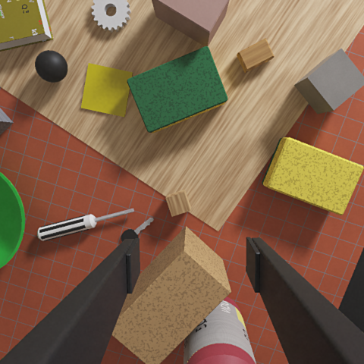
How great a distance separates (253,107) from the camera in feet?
1.190

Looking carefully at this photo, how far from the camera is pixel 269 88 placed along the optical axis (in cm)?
36.0

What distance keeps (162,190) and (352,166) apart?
20.8cm

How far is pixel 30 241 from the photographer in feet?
1.280

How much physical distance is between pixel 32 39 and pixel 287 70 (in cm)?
28.1

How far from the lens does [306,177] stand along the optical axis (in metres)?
0.341

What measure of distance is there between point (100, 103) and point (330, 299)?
35.5 centimetres

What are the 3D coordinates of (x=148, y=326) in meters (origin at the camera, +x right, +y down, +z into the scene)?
(-0.032, 0.136, 0.306)

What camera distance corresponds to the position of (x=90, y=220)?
368mm

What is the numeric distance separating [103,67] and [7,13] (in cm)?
10.6

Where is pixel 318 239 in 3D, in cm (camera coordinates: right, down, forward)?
(16.2, 6.8, 38.0)

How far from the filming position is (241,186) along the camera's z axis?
0.374m

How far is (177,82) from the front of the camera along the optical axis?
0.332 m

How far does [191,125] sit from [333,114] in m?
0.160

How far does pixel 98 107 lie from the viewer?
1.199 feet

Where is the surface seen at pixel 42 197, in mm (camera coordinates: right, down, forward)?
(-163, 18, 383)

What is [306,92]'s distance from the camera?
344mm
